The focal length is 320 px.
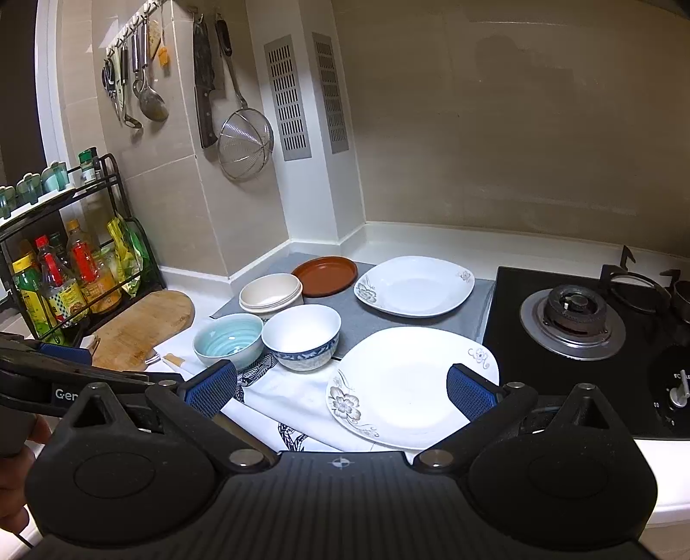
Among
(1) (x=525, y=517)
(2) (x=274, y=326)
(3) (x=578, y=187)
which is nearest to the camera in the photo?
(1) (x=525, y=517)

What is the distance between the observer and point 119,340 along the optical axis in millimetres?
524

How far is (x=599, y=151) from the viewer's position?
1.525ft

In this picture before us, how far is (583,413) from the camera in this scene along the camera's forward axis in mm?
70

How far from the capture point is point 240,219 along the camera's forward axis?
2.143 ft

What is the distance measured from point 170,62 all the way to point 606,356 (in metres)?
0.88

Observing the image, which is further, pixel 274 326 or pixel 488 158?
pixel 488 158

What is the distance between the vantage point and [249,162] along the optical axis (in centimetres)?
59.6

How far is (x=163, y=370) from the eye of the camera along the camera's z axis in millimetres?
451

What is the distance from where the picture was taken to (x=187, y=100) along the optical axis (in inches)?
18.16

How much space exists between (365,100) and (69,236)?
0.78m

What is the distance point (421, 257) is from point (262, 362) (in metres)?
0.38

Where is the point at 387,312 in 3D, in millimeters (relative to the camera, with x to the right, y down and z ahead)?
(71, 35, 522)

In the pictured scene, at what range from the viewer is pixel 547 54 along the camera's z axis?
418 mm

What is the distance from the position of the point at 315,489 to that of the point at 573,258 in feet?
2.51

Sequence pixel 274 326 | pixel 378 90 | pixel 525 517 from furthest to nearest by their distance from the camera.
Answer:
pixel 378 90 > pixel 274 326 > pixel 525 517

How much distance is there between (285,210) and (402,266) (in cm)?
32.8

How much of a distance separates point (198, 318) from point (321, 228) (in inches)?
13.70

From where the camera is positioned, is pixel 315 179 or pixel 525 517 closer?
pixel 525 517

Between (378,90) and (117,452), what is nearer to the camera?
(117,452)

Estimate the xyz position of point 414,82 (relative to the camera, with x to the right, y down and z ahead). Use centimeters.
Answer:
(15.7, -46.4, 59.4)

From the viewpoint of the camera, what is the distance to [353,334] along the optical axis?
510 millimetres

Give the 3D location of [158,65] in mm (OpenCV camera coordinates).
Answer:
(-364, -443, 435)
